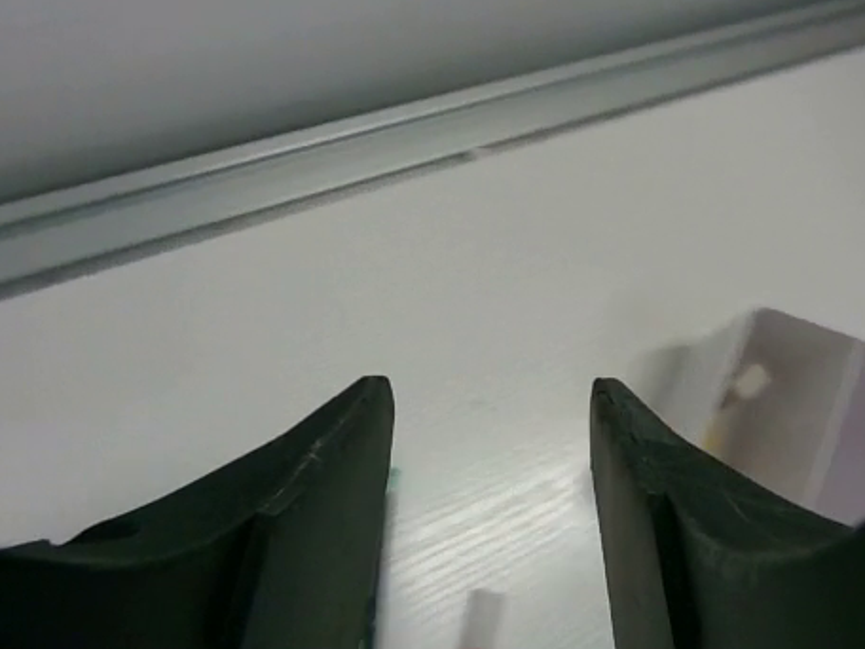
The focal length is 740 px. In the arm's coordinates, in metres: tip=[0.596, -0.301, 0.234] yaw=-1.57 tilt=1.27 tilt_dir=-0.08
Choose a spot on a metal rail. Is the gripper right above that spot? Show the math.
Metal rail: at (382, 156)
Going straight down, the gripper lands at: (384, 511)
Offset right in the picture ≈ -0.013 m
Offset up in the picture ≈ 0.197 m
Picture right, in the arm's axes = (cos(yaw), sin(yaw)) = (cos(-1.57), sin(-1.57)) = (0.001, -1.000)
Picture up, in the arm's axes = (-sin(yaw), cos(yaw)) = (1.000, 0.001)
Move = offset right × picture right + offset up × picture up = -0.013 × (0.001, -1.000) + 0.197 × (1.000, 0.001) = (0.197, 0.013) m
Goal = tip + move = (0.596, -0.301) + (0.197, 0.013) = (0.793, -0.288) m
Length of the move = √(0.197² + 0.013²) = 0.197 m
Lined up (within 0.02 m)? 0.197 ≥ 0.02, so no
